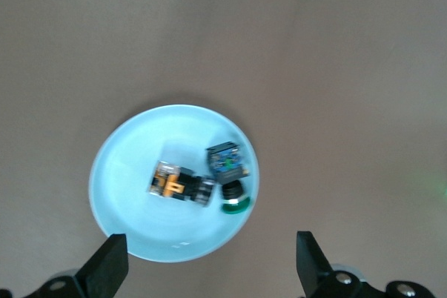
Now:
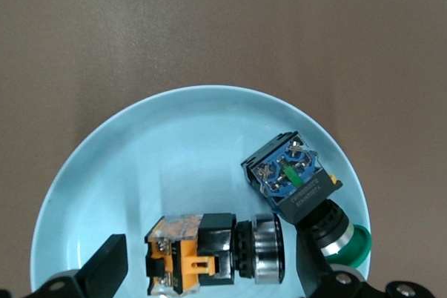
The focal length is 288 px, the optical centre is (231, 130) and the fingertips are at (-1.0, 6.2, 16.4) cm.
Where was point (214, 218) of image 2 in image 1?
[185, 170]
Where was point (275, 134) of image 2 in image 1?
[227, 140]
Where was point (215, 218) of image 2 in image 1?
[186, 170]
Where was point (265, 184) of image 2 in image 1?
[214, 163]
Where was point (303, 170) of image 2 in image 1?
[234, 163]
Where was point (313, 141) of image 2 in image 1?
[244, 151]
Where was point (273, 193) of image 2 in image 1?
[216, 168]
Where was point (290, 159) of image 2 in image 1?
[229, 156]
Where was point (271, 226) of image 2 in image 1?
[210, 182]
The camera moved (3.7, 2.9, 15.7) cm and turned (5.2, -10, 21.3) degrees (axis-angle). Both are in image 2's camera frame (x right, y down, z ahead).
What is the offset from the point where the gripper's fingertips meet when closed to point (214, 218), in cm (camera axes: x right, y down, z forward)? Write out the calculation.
Match in image 1: (185, 170)
Lens distortion: small
Corrected for the turn = (185, 170) rotated by (-5.2, 10, -21.3) degrees = (257, 201)
Disparity in x = 257 − 214 = 43 px
Pixels from centre = 257 − 231 = 26 px
Depth = (focal length × move right − pixels from centre × move ahead) ÷ disparity = (288 × 3.7 − 26 × 15.7) ÷ 43 = (1065.6 − 408.2) ÷ 43 = 657.4 ÷ 43 = 15.3 cm
Right of the camera = (x − centre x) × depth ÷ focal length = (214 − 231) × 15.3 ÷ 288 = -0.9 cm
Down from the camera = (y − centre y) × depth ÷ focal length = (218 − 130) × 15.3 ÷ 288 = 4.7 cm
Offset = (right, down, depth) − fingertips = (-0.9, 4.7, 15.3) − (-1.0, 6.2, 16.4) = (0.1, -1.5, -1.1) cm
Between the fingers? maybe
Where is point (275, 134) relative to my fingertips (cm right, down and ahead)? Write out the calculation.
Match in image 1: (227, 140)
Lens distortion: small
Corrected for the turn = (227, 140) rotated by (-5.2, 10, -21.3) degrees = (286, 158)
Disparity in y = 158 − 134 = 24 px
Pixels from centre = 158 − 130 = 28 px
Depth = (focal length × move down − pixels from centre × move ahead) ÷ disparity = (288 × 2.9 − 28 × 15.7) ÷ 24 = (835.2 − 439.6) ÷ 24 = 395.6 ÷ 24 = 16.5 cm
Right of the camera = (x − centre x) × depth ÷ focal length = (275 − 231) × 16.5 ÷ 288 = 2.5 cm
Down from the camera = (y − centre y) × depth ÷ focal length = (134 − 130) × 16.5 ÷ 288 = 0.2 cm
Offset = (right, down, depth) − fingertips = (2.5, 0.2, 16.5) − (-1.0, 6.2, 16.4) = (3.5, -6.0, 0.1) cm
Between the fingers? no
